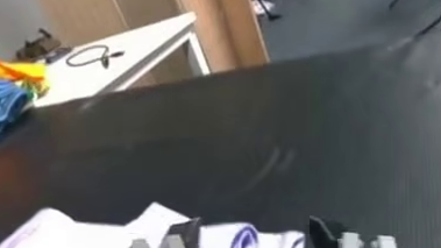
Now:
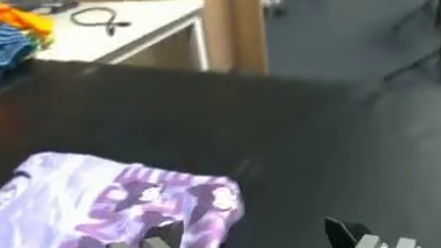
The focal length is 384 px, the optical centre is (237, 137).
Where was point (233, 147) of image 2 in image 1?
[254, 143]
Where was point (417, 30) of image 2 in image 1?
[416, 0]
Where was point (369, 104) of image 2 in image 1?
[400, 60]
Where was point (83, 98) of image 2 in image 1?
[83, 132]
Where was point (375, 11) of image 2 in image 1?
out of view
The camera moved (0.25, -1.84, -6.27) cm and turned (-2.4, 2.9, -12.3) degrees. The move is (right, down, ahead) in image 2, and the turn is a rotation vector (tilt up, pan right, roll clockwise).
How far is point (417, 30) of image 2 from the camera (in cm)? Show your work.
In image 1: (416, 0)
Lens distortion: small
Without the rotation = (416, 0) rotated by (2.4, -2.9, 12.3) degrees = (421, 24)
Disparity in y = 24 - 30 = -6 px, too small to triangulate
Estimated depth ~ 254.6 cm
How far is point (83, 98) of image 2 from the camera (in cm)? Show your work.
In image 1: (83, 132)
Lens distortion: small
Without the rotation = (83, 132) rotated by (2.4, -2.9, 12.3) degrees = (66, 80)
Disparity in y = 80 - 98 = -18 px
Pixels from centre = 80 - 137 = -57 px
Depth = (focal length * move down - pixels from centre * move ahead) / disparity = (384 * (-1.84) - (-57) * (-6.27)) / (-18) = (-706.56 - 357.39) / (-18) = -1063.95 / (-18) = 59.1 cm
